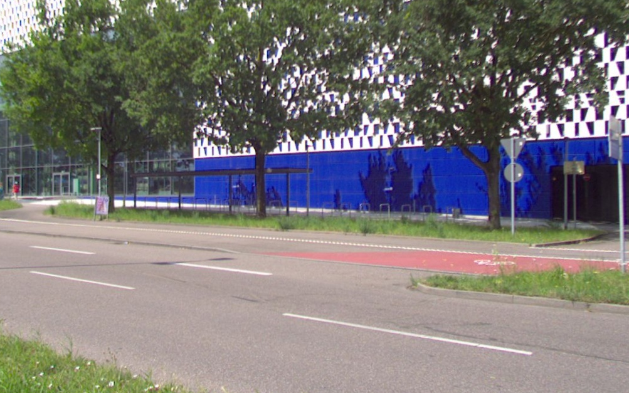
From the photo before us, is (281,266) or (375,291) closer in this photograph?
(375,291)

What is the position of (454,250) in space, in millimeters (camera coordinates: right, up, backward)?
(3932, -1498, -18612)

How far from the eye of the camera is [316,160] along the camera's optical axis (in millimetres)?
44470

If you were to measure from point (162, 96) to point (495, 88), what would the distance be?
15716 millimetres

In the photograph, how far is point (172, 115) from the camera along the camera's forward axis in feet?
96.0

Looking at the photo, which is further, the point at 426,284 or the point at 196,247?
the point at 196,247

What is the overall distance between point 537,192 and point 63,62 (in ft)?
93.9

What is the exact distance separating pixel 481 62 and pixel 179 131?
56.5 feet

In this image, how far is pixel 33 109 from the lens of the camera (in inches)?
1266

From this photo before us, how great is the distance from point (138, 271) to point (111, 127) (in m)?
27.1

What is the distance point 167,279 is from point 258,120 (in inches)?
697

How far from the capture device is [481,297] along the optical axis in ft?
33.7

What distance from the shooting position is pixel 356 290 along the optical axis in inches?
435

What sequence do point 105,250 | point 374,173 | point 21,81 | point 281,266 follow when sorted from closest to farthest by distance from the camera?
point 281,266
point 105,250
point 21,81
point 374,173

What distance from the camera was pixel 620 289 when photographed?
32.5 feet

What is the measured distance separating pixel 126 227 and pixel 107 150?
11.1m

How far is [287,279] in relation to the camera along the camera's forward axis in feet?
39.2

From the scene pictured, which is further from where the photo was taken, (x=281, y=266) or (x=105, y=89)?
(x=105, y=89)

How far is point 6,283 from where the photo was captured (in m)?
9.75

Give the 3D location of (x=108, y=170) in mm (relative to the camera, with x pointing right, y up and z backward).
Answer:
(-13020, 1567, -38179)

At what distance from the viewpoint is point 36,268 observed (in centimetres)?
1228

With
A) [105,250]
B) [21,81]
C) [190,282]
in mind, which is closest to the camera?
[190,282]

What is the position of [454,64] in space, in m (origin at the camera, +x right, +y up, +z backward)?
(4.60, 4.28, -21.52)
